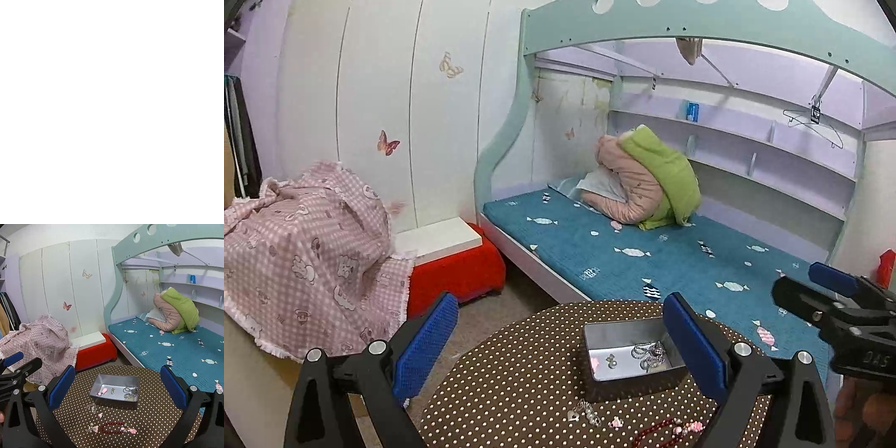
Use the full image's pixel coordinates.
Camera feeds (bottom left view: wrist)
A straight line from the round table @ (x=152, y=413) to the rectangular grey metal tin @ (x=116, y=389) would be 16 cm long.
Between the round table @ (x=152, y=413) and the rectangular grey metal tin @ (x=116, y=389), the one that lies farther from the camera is the rectangular grey metal tin.
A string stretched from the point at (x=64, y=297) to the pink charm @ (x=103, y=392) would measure 132 cm.
